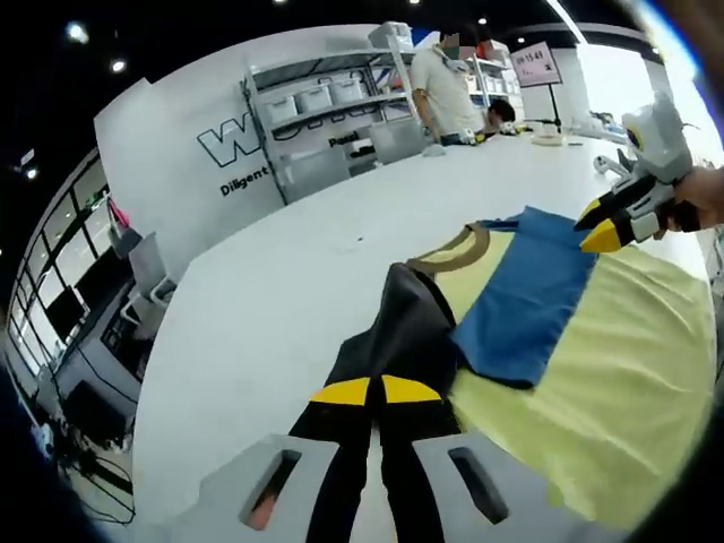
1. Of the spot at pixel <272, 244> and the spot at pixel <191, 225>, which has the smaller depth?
spot at pixel <272, 244>
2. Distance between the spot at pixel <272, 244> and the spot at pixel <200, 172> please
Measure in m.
2.14
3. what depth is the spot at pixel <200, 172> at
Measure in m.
1.83
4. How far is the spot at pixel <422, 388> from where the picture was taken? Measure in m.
0.09
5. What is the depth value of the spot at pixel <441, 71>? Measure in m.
1.03
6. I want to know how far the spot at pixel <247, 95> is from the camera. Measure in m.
1.79
